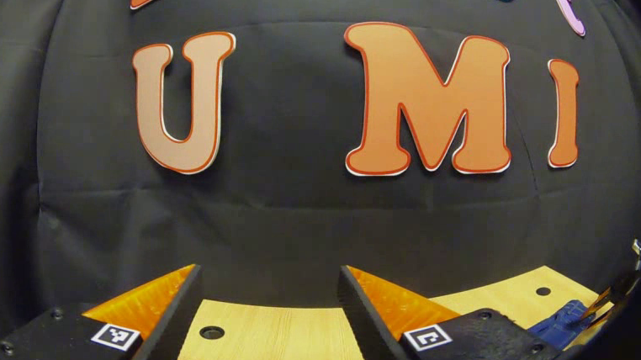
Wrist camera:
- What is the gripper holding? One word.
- Nothing
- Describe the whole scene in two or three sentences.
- Two dark gripper fingers with orange inner surfaces and black-and-white square markers reach over a light wooden surface. Behind them hangs a dark backdrop with large orange and peach cut-out letters, including a U and an M. A blue object is partly visible at the lower right.
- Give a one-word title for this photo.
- Letters
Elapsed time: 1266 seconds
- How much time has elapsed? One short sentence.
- The elapsed time is 1266 seconds.
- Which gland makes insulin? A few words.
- The pancreas
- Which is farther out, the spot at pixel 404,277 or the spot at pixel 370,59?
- the spot at pixel 404,277
